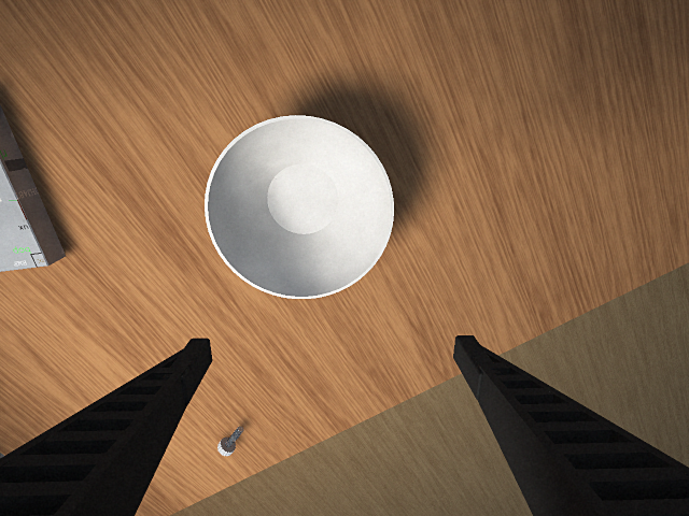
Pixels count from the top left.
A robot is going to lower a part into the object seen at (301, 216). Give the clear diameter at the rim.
13.4 cm
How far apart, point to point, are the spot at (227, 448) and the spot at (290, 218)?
27.6 cm
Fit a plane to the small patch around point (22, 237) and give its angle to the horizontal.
0°
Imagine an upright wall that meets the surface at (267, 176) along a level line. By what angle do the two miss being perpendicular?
49°
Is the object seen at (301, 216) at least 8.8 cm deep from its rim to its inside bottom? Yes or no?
no
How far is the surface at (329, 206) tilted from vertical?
90°
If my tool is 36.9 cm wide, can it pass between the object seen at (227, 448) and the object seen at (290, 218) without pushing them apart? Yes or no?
no
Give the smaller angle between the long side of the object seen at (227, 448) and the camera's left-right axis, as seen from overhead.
54°
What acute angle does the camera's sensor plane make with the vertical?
68°
